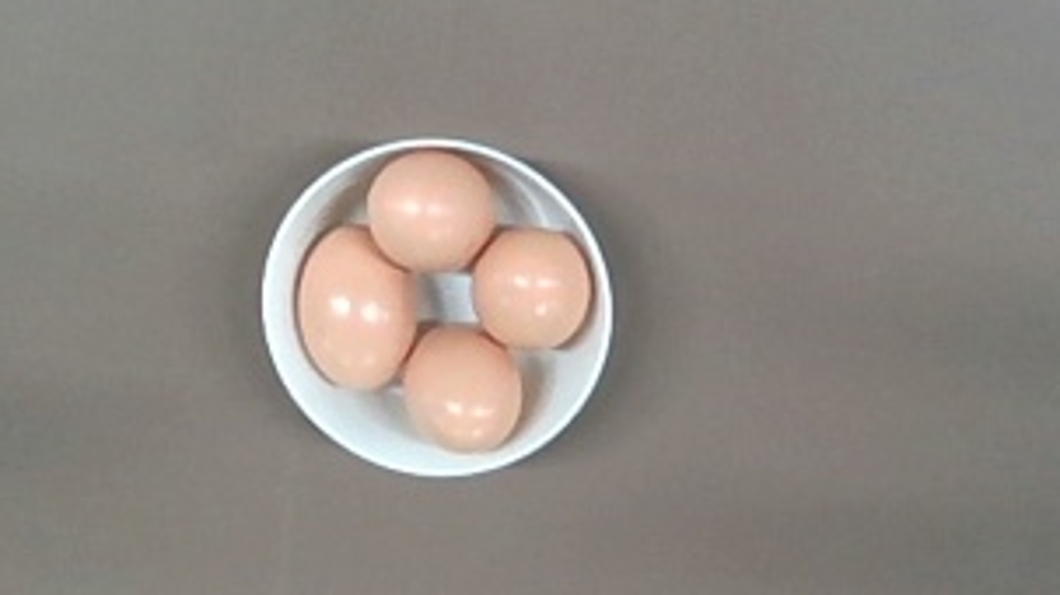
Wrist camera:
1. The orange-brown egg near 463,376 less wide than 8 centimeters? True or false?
True
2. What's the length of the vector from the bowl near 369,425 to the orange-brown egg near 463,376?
distance from the bowl near 369,425 to the orange-brown egg near 463,376 is roughly 4 centimeters
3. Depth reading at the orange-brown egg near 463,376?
The camera is separated from the orange-brown egg near 463,376 by 47 centimeters.
